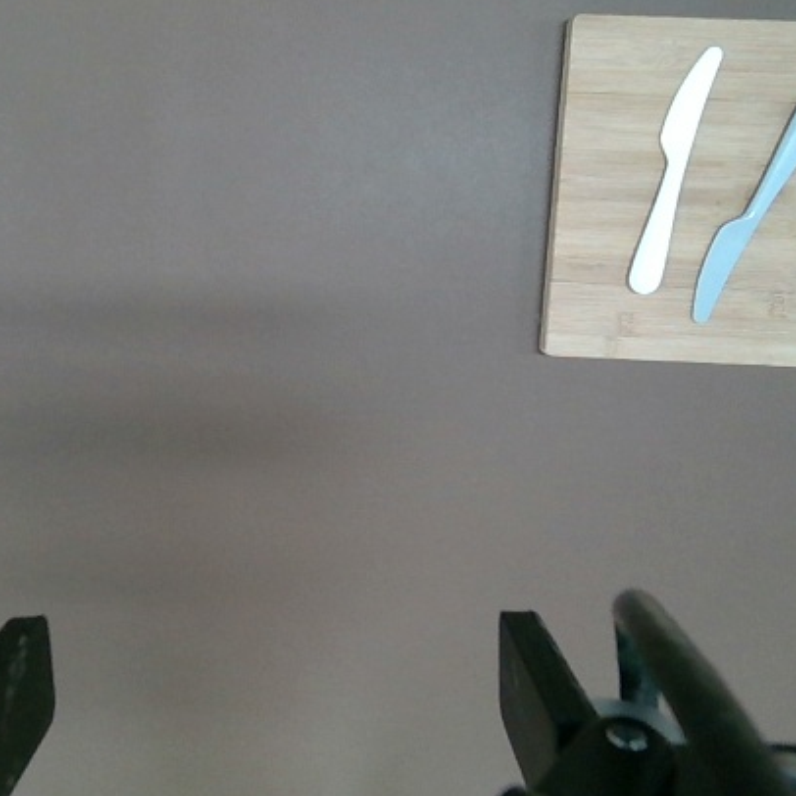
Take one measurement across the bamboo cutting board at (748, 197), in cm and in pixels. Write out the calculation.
Physical size ~ 23.9 cm
Endpoints: (743, 364), (755, 23)
Size in pixels = sqrt((755 - 743)**2 + (364 - 23)**2) = 341 px
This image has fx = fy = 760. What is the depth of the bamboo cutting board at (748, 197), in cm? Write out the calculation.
Distance from the camera = focal length * physical size / size in pixels = 760 * 23.9 / 341 = 53.3 cm
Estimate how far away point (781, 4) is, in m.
0.523
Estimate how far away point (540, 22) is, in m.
0.529
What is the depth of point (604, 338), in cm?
55.4
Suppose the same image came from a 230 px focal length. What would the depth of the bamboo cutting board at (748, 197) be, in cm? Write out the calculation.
Distance from the camera = focal length * physical size / size in pixels = 230 * 23.9 / 341 = 16.1 cm
